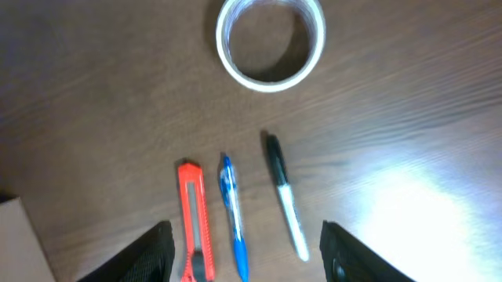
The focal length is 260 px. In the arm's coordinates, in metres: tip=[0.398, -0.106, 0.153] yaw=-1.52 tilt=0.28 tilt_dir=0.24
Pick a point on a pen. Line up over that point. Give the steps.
Pen: at (274, 153)
Spot straight below the gripper: (258, 150)
Gap right in the image ≈ 0.016 m
Gap up in the image ≈ -0.001 m
Image right, in the arm's axes = (cos(yaw), sin(yaw)) = (cos(-1.52), sin(-1.52)) = (0.051, -0.999)
Image up, in the arm's axes = (-sin(yaw), cos(yaw)) = (0.999, 0.051)
Move = gap right × image right + gap up × image up = 0.016 × (0.051, -0.999) + (-0.001) × (0.999, 0.051) = (0.000, -0.016) m
Goal = tip + move = (0.398, -0.106) + (0.000, -0.016) = (0.398, -0.122) m
Length of the move = √(0.000² + (-0.016)²) = 0.016 m
Lined up before moving (within 0.02 m)? 0.016 < 0.02, so yes
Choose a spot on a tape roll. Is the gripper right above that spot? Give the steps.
Tape roll: at (312, 20)
Spot straight below the gripper: (258, 150)
Gap right in the image ≈ 0.045 m
Gap up in the image ≈ 0.117 m
Image right, in the arm's axes = (cos(yaw), sin(yaw)) = (cos(-1.52), sin(-1.52)) = (0.051, -0.999)
Image up, in the arm's axes = (-sin(yaw), cos(yaw)) = (0.999, 0.051)
Move = gap right × image right + gap up × image up = 0.045 × (0.051, -0.999) + 0.117 × (0.999, 0.051) = (0.119, -0.039) m
Goal = tip + move = (0.398, -0.106) + (0.119, -0.039) = (0.517, -0.145) m
Length of the move = √(0.119² + (-0.039)²) = 0.125 m
Lined up (within 0.02 m)? 0.125 ≥ 0.02, so no
